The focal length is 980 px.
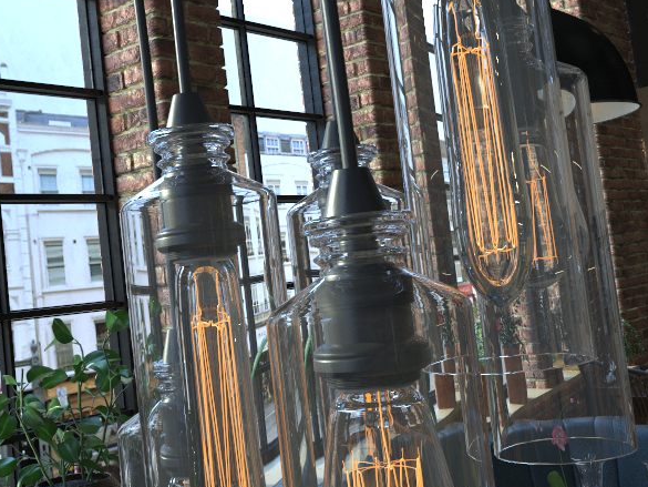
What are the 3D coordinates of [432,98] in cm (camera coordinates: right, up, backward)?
(5, 7, -45)

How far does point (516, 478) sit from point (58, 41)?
232cm

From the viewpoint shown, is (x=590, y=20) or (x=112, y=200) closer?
(x=112, y=200)

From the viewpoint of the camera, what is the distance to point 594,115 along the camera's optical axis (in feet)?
9.50

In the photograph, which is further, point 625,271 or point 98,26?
point 625,271

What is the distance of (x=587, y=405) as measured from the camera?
542mm

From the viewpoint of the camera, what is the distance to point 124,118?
3.06 meters

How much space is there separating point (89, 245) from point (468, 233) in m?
2.70

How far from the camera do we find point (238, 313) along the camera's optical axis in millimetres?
444

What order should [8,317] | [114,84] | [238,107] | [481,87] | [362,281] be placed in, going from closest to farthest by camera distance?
[362,281]
[481,87]
[8,317]
[114,84]
[238,107]

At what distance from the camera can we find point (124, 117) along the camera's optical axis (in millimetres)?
3063

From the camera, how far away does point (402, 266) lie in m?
0.37

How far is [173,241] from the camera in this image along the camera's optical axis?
17.4 inches

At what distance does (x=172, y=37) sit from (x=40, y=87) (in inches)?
17.4

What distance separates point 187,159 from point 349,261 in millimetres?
134

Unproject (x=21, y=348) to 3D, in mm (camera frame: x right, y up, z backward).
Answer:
(-875, -306, -2773)

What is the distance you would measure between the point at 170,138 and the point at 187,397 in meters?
0.12

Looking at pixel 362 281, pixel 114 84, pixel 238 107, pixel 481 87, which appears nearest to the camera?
pixel 362 281

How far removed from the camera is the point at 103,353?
264cm

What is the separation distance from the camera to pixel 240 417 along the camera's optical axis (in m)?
0.44

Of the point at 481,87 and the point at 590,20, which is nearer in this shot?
the point at 481,87

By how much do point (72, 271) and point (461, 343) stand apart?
273cm

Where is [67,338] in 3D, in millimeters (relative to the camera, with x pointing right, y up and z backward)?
(-735, -274, -2751)
